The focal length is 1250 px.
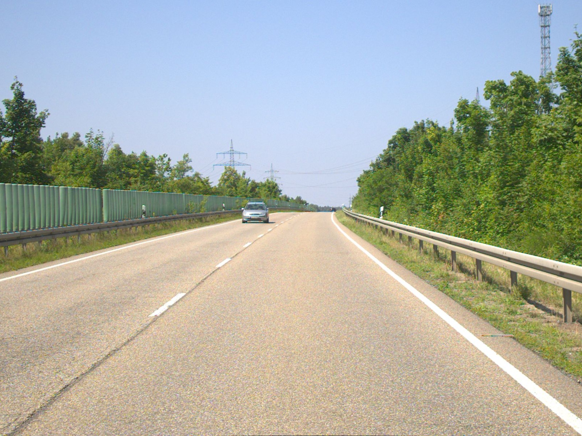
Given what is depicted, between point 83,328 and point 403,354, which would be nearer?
point 403,354

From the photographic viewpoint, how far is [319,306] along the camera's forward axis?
708 inches

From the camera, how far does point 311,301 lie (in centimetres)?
1875

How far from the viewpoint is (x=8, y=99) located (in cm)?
4975

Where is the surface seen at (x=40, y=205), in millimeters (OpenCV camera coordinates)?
(-6729, -330, 33562)

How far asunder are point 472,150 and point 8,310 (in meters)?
52.5

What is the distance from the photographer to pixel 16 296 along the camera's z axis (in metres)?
19.3

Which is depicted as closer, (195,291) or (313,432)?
(313,432)

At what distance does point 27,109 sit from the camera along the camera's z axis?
183 ft

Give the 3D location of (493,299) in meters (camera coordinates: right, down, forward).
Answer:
(3.19, 1.27, 19.58)

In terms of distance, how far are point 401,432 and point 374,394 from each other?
1.60 m

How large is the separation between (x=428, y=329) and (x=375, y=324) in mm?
816

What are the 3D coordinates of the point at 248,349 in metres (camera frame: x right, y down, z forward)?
(-0.43, 1.33, 12.62)

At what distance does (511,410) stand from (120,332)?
6094mm

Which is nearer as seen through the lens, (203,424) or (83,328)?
(203,424)

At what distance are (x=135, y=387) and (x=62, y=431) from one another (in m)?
1.94

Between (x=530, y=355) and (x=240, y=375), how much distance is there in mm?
3273

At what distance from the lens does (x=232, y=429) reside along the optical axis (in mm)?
8296

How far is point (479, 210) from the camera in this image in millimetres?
51549

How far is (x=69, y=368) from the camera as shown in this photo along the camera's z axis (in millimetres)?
11191

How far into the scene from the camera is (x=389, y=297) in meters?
19.6

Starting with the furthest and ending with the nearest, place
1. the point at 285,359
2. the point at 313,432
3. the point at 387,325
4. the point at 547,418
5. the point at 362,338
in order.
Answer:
the point at 387,325 → the point at 362,338 → the point at 285,359 → the point at 547,418 → the point at 313,432

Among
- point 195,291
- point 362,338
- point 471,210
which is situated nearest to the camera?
point 362,338
